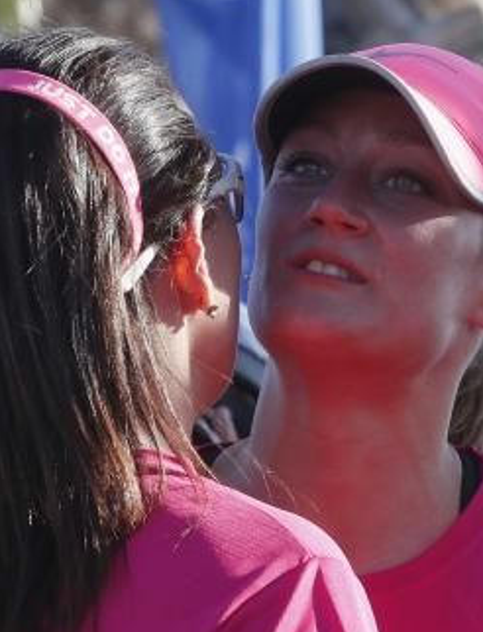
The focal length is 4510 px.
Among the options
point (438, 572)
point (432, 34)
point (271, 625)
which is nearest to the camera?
point (271, 625)

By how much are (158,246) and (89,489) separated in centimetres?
38

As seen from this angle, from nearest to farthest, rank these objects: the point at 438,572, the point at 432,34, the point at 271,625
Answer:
the point at 271,625 < the point at 438,572 < the point at 432,34

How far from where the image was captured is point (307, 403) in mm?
4976

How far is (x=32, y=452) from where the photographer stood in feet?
11.4

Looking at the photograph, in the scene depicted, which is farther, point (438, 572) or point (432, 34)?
point (432, 34)

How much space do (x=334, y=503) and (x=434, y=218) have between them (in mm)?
334

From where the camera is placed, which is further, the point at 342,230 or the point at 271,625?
the point at 342,230

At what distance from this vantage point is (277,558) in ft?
11.1

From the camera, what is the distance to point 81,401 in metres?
3.50

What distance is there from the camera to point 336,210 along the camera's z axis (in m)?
4.87

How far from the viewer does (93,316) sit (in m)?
3.52

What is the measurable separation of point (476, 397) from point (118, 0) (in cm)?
1667

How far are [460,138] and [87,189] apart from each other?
1470 millimetres

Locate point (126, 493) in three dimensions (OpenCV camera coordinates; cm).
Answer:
(-9, 14, 347)

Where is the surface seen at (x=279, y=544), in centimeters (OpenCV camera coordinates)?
(3, 17, 341)

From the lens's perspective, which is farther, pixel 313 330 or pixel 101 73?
pixel 313 330

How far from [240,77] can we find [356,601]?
7796 mm

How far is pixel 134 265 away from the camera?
3662 millimetres

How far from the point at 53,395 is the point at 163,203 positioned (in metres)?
0.37

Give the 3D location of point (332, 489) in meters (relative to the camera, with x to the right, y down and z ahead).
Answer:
(0.10, 0.19, 5.01)

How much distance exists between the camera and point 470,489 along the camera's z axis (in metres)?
5.02

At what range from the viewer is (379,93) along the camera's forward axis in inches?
201
